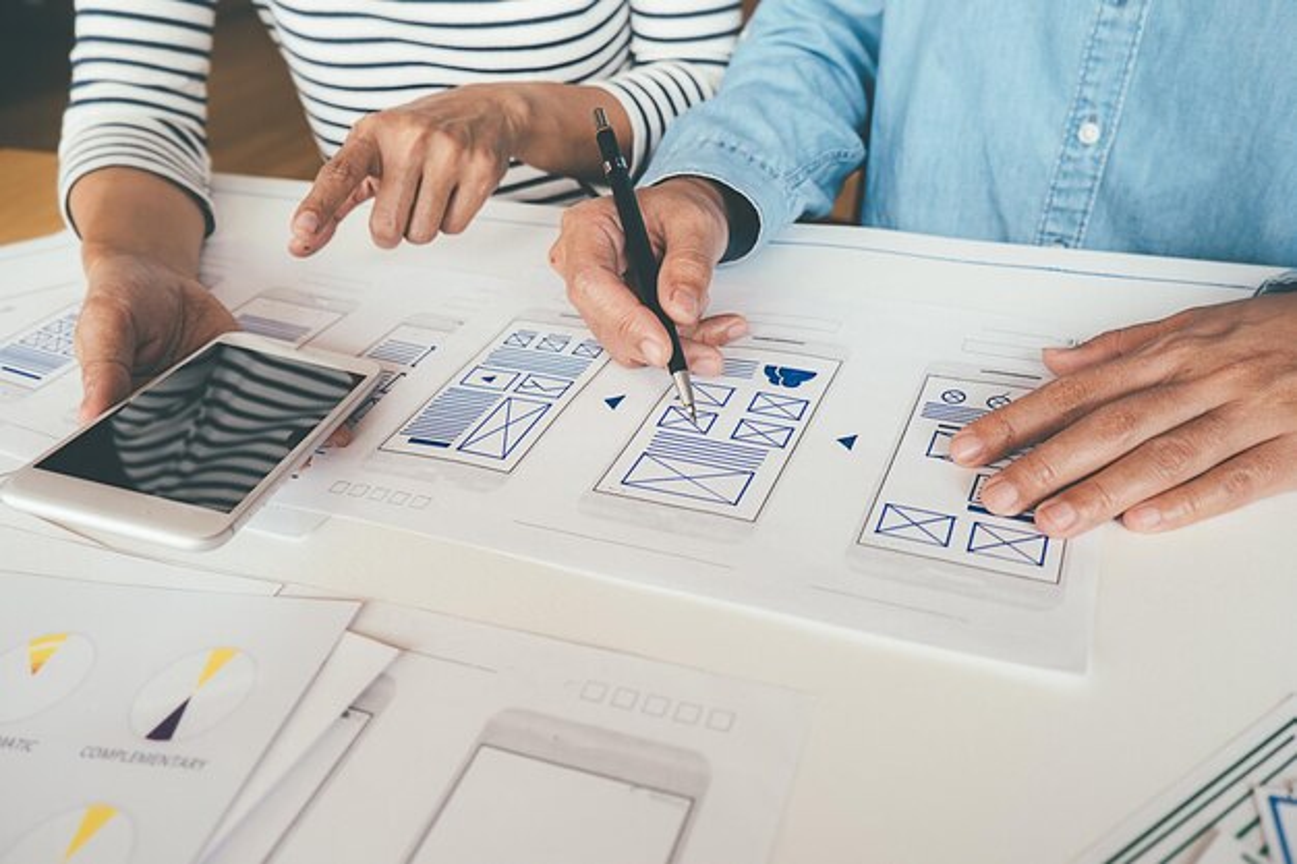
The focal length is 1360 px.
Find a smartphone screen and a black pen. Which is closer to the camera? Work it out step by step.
Smartphone screen: pixel (208, 429), depth ≈ 45.8 cm
Black pen: pixel (641, 249), depth ≈ 52.4 cm
Compare the depths: 45.8 < 52.4
Closer to the camera: smartphone screen
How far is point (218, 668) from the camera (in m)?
0.391
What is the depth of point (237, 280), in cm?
61.1
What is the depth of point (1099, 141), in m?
0.609
